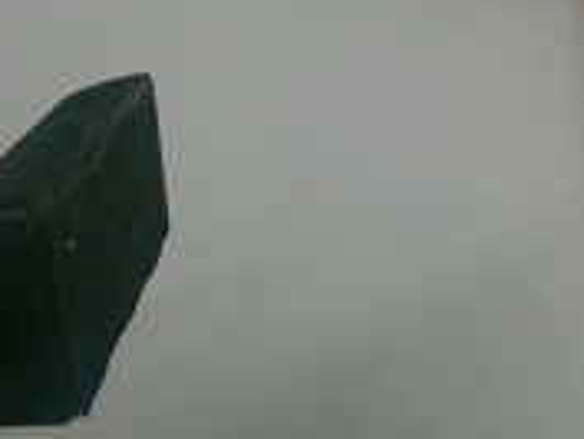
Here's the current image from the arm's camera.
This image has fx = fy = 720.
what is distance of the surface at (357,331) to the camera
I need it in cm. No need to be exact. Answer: Roughly 16cm
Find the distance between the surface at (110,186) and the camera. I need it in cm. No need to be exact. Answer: Roughly 9cm
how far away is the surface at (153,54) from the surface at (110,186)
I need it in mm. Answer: Roughly 142mm
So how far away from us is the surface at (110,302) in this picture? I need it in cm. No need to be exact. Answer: Roughly 9cm
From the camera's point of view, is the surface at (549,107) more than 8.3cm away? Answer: Yes
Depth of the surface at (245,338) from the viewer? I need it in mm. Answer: Roughly 159mm
